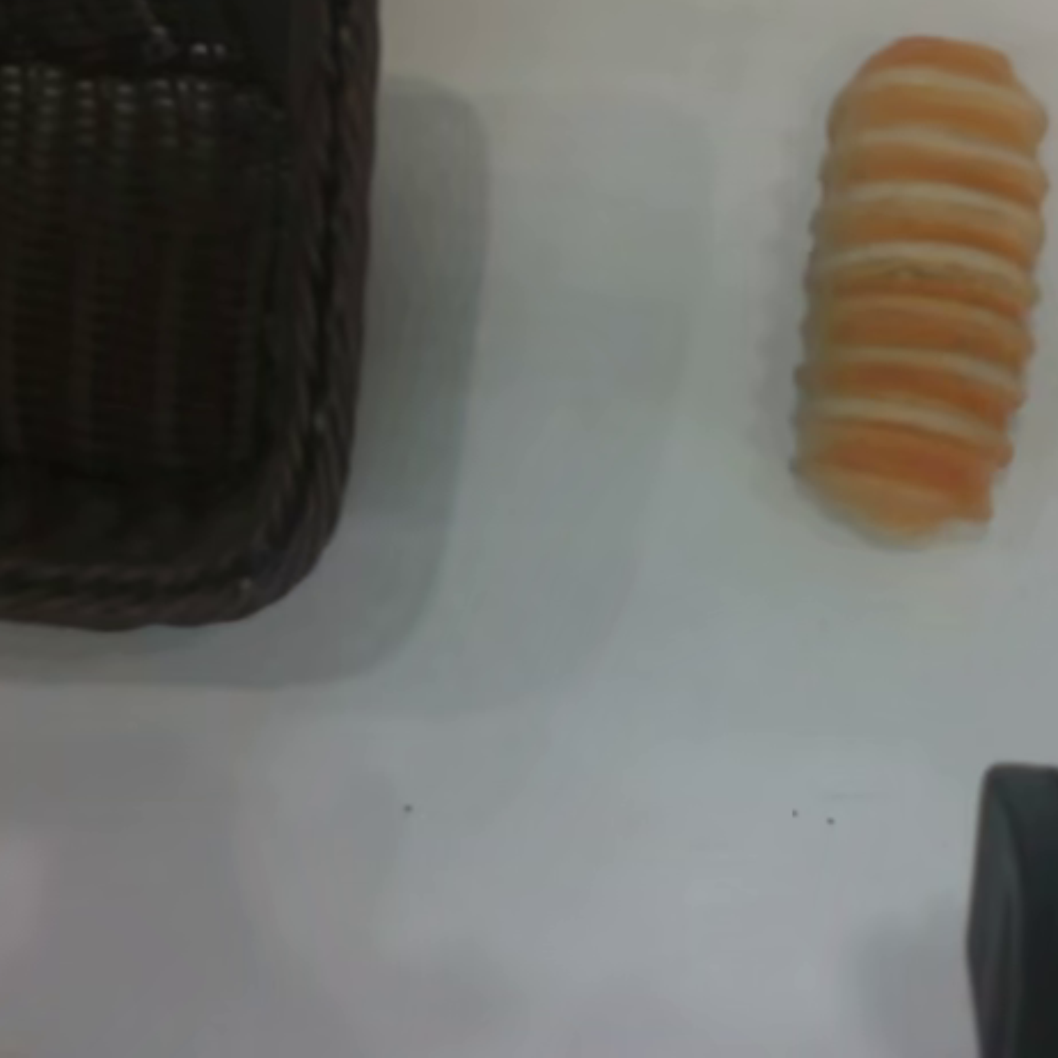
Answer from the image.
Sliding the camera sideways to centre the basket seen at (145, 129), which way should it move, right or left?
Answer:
Left.
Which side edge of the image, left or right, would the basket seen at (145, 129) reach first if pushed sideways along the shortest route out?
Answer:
Left.
